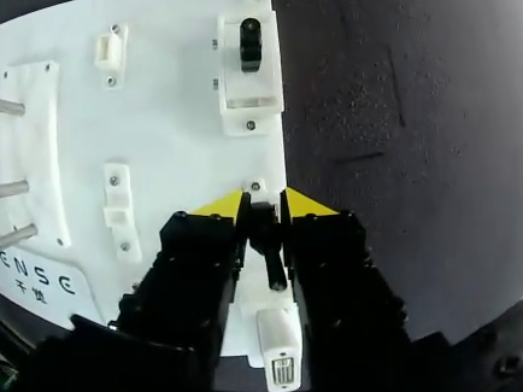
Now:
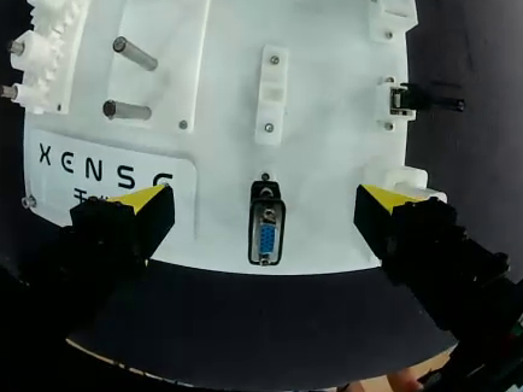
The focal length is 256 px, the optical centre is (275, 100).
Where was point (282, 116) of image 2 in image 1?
[135, 234]
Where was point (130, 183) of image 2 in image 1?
[46, 281]
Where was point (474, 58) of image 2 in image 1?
[403, 109]
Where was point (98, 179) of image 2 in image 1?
[25, 274]
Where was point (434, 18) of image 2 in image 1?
[336, 71]
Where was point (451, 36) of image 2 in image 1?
[364, 90]
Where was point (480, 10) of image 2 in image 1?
[415, 34]
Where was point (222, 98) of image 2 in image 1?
[83, 217]
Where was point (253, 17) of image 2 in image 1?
[92, 129]
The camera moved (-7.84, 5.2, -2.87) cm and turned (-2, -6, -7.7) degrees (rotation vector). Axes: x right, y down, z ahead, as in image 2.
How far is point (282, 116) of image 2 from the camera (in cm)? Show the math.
Same point in image 1: (135, 234)
Lens distortion: too large to triangulate
Depth ~ 15.1 cm
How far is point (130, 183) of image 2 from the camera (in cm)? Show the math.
Same point in image 1: (46, 281)
Lens distortion: too large to triangulate
Depth ~ 13.8 cm
